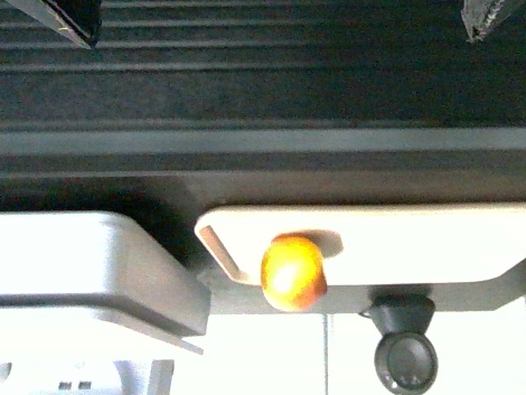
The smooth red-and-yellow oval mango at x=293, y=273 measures 6 cm across.
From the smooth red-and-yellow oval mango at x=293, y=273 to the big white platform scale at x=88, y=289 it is 16 cm.
